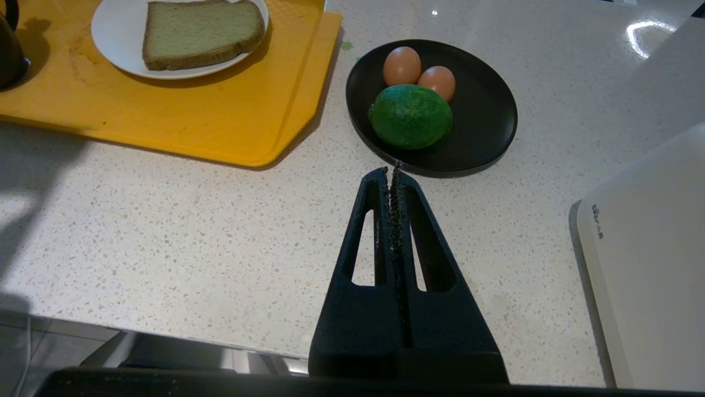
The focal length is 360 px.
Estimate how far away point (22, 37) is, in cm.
41.4
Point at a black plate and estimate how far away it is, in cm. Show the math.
Location: (490, 116)
Edges: (349, 73), (510, 143)
Apparent span = √((510 - 349)² + (143 - 73)²) = 176 px
Physical span ≈ 20.0 cm
Depth = focal length × physical span / apparent span = 360 × 20.0 / 176 = 40.9 cm
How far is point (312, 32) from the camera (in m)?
0.469
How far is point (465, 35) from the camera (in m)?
0.498
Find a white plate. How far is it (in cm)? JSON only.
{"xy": [112, 33], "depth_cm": 41.2}
